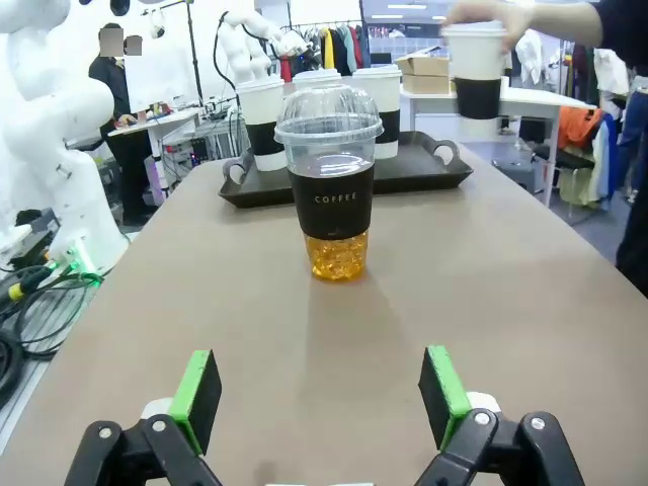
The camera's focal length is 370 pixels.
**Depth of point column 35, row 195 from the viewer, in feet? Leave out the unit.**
7.3

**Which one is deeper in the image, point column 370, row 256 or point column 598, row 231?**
point column 598, row 231

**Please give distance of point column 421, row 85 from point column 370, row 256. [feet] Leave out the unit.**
5.0

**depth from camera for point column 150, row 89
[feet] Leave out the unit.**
6.3

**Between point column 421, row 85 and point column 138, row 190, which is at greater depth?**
point column 138, row 190

